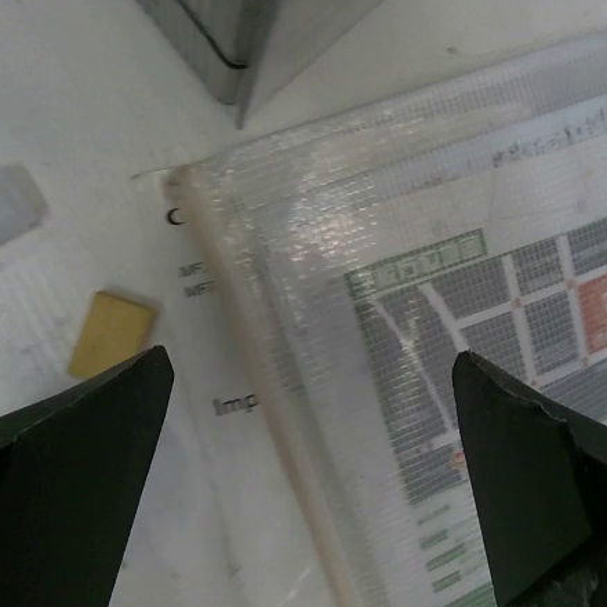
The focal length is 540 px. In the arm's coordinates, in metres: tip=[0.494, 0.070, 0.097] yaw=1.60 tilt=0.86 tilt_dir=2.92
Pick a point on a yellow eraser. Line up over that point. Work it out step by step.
Yellow eraser: pixel (112, 333)
Where the gripper would land: (266, 330)
Offset right in the image ~ -0.059 m
Offset up in the image ~ 0.002 m
Image right, in the arm's axes = (cos(yaw), sin(yaw)) = (cos(1.60), sin(1.60)) = (-0.029, 1.000)
Image up, in the arm's axes = (-sin(yaw), cos(yaw)) = (-1.000, -0.029)
Move = offset right * image right + offset up * image up = -0.059 * (-0.029, 1.000) + 0.002 * (-1.000, -0.029) = (0.000, -0.059) m
New position = tip + move = (0.494, 0.070) + (0.000, -0.059) = (0.494, 0.011) m
Length of the move = sqrt(0.000**2 + (-0.059)**2) = 0.059 m
Already lined up (within 0.02 m)? 0.059 >= 0.02, so no
